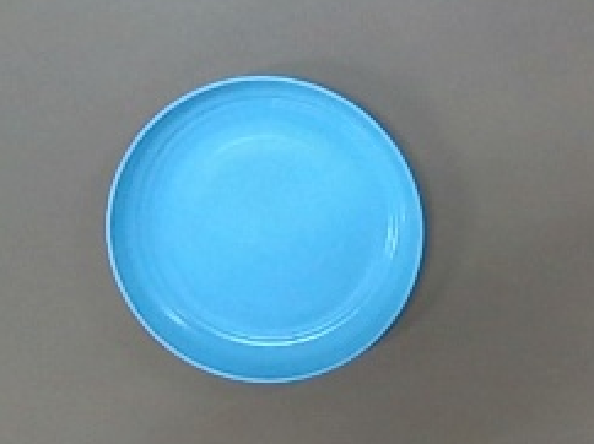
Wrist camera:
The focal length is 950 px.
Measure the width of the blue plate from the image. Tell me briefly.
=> Maybe 200 millimeters.
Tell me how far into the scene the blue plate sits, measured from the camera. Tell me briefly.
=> Estimated at 613 millimeters.
